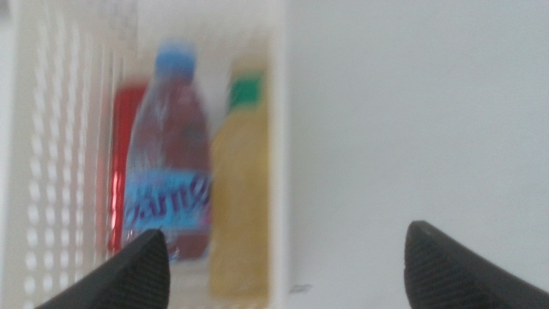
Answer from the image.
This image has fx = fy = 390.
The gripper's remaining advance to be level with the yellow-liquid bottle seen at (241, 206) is 15.0 cm.
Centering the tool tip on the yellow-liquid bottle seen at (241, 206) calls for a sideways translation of 2.7 cm left.
